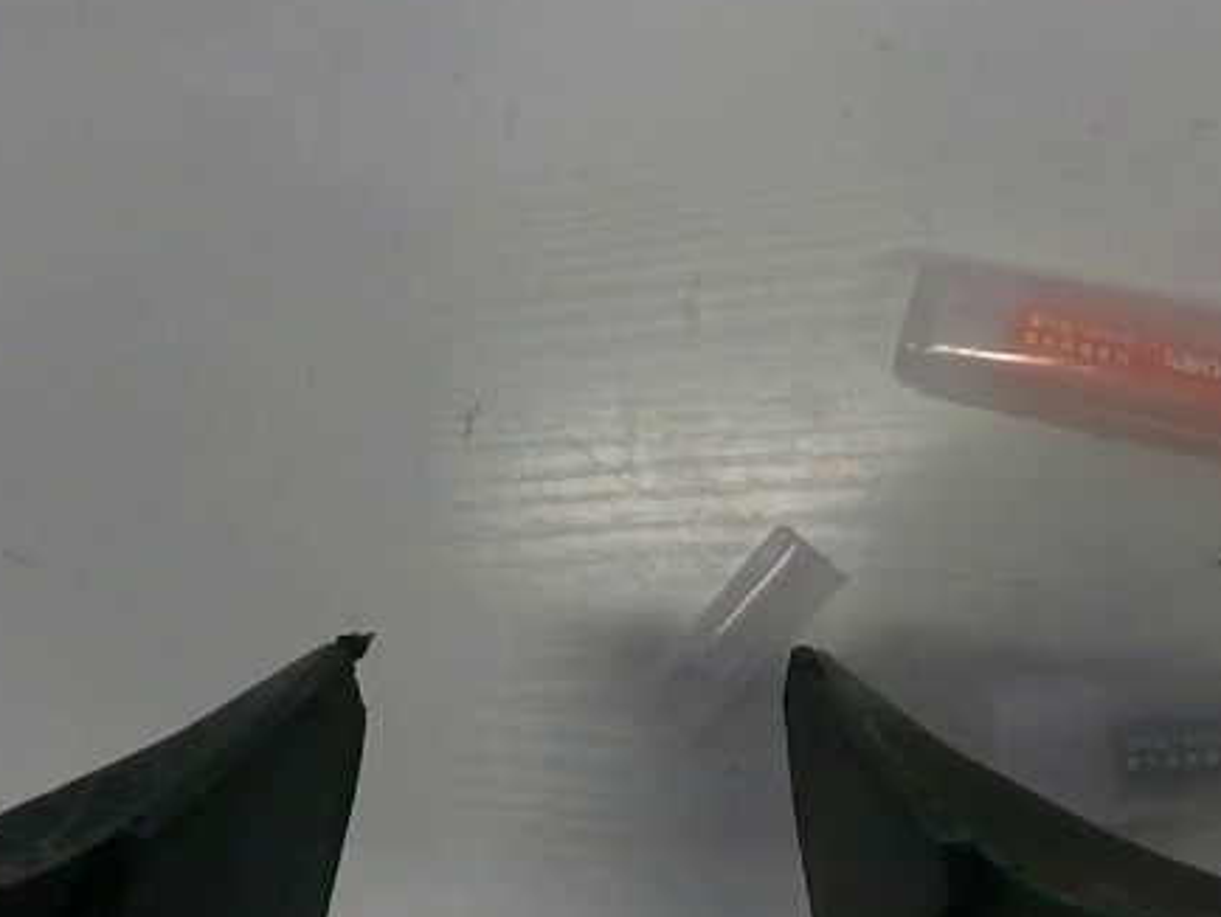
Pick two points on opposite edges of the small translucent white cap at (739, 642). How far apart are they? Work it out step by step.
True span ≈ 4.3 cm
Opposite edges: (672, 722), (818, 550)
Span in the image = sqrt((818 - 672)^2 + (722 - 550)^2) = 226 px
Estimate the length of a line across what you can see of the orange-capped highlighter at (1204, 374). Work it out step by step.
True span ≈ 2.3 cm
Opposite edges: (1189, 449), (1218, 308)
Span in the image = sqrt((1218 - 1189)^2 + (449 - 308)^2) = 144 px
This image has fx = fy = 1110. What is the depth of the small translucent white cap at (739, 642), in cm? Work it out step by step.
Depth = focal length * true span / span in the image = 1110 * 4.3 / 226 = 21.1 cm
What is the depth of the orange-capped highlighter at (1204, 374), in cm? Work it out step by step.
Depth = focal length * true span / span in the image = 1110 * 2.3 / 144 = 17.7 cm
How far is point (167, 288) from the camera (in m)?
0.243
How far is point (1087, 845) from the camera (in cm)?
8.3
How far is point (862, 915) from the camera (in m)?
0.103
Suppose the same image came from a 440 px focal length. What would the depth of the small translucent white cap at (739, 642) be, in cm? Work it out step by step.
Depth = focal length * true span / span in the image = 440 * 4.3 / 226 = 8.4 cm
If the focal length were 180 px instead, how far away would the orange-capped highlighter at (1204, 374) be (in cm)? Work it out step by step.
Depth = focal length * true span / span in the image = 180 * 2.3 / 144 = 2.9 cm
